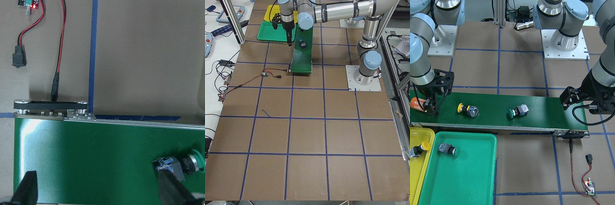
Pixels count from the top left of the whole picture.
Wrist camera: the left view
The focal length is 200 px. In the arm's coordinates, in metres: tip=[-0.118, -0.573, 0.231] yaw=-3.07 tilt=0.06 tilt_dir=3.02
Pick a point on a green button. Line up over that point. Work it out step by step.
Green button: at (182, 164)
Going straight down, the gripper lands at: (83, 125)
Offset right in the picture ≈ 0.163 m
Offset up in the picture ≈ -0.069 m
Picture right, in the arm's axes = (cos(yaw), sin(yaw)) = (cos(-3.07), sin(-3.07)) = (-0.997, -0.072)
Picture up, in the arm's axes = (-sin(yaw), cos(yaw)) = (0.072, -0.997)
Move = offset right × picture right + offset up × picture up = 0.163 × (-0.997, -0.072) + (-0.069) × (0.072, -0.997) = (-0.167, 0.057) m
New position = tip + move = (-0.118, -0.573) + (-0.167, 0.057) = (-0.285, -0.516) m
Length of the move = √((-0.167)² + 0.057²) = 0.176 m
Lined up before moving (within 0.02 m)? 0.176 ≥ 0.02, so no
